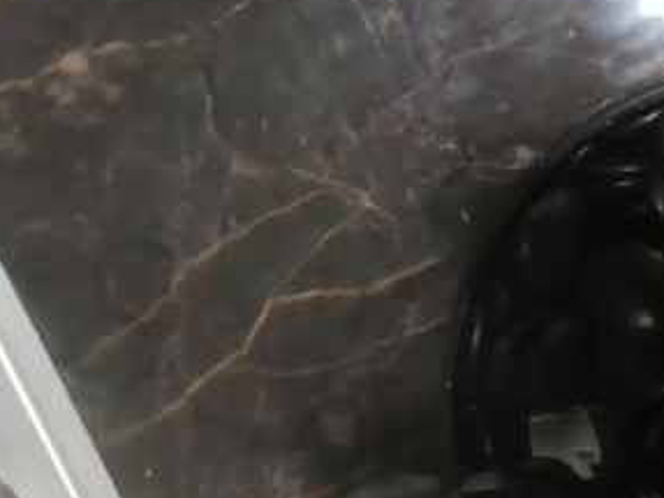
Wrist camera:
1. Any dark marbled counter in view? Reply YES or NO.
YES
